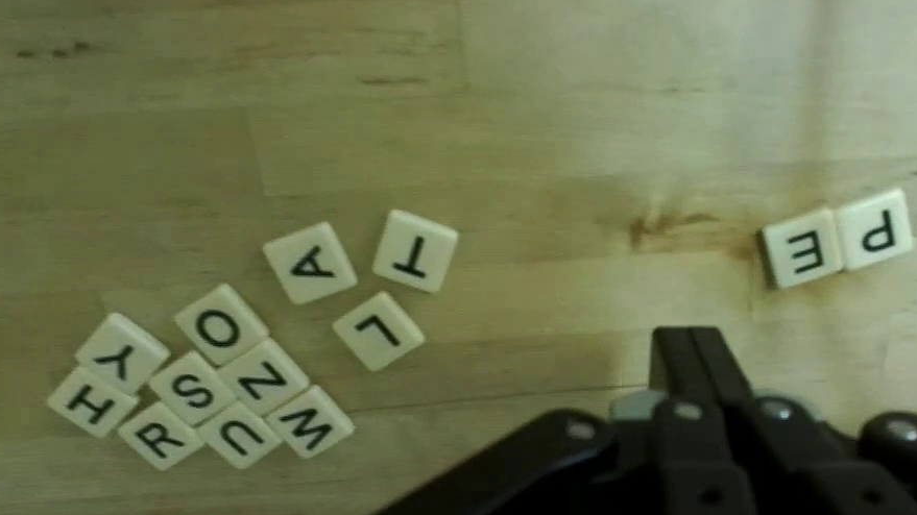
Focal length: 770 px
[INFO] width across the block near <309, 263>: 2.0 cm
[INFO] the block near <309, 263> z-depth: 20.3 cm
